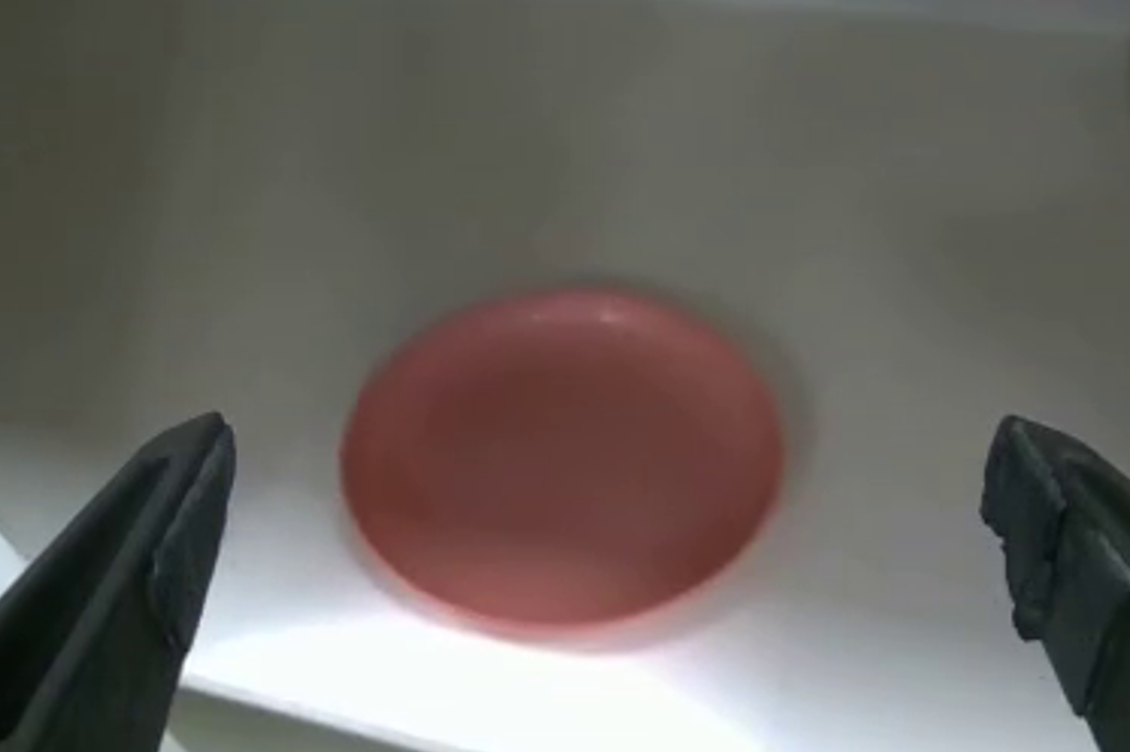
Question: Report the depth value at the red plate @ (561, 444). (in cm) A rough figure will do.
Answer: 37 cm

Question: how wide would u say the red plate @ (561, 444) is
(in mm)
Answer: 156 mm

